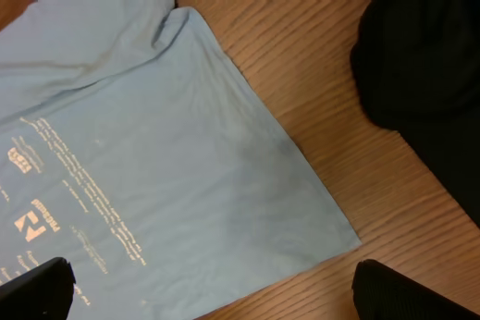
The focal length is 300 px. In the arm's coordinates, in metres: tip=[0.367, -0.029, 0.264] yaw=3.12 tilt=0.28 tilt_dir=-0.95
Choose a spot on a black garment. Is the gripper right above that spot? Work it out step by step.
Black garment: at (432, 52)
Going straight down, the gripper lands at: (253, 148)
Offset right in the picture ≈ 0.153 m
Offset up in the picture ≈ 0.097 m
Picture right, in the arm's axes = (cos(yaw), sin(yaw)) = (cos(3.12), sin(3.12)) = (-1.000, 0.022)
Picture up, in the arm's axes = (-sin(yaw), cos(yaw)) = (-0.022, -1.000)
Move = offset right × picture right + offset up × picture up = 0.153 × (-1.000, 0.022) + 0.097 × (-0.022, -1.000) = (-0.155, -0.094) m
Target = tip + move = (0.367, -0.029) + (-0.155, -0.094) = (0.212, -0.123) m
Distance to move = √((-0.155)² + (-0.094)²) = 0.181 m
Lined up (within 0.02 m)? 0.181 ≥ 0.02, so no
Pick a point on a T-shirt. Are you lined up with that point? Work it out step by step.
T-shirt: at (116, 162)
Going straight down, the gripper lands at: (253, 148)
Offset right in the picture ≈ -0.179 m
Offset up in the picture ≈ -0.025 m
Picture right, in the arm's axes = (cos(yaw), sin(yaw)) = (cos(3.12), sin(3.12)) = (-1.000, 0.022)
Picture up, in the arm's axes = (-sin(yaw), cos(yaw)) = (-0.022, -1.000)
Move = offset right × picture right + offset up × picture up = -0.179 × (-1.000, 0.022) + (-0.025) × (-0.022, -1.000) = (0.180, 0.021) m
Target = tip + move = (0.367, -0.029) + (0.180, 0.021) = (0.547, -0.008) m
Distance to move = √(0.180² + 0.021²) = 0.181 m
Lined up (within 0.02 m)? 0.181 ≥ 0.02, so no
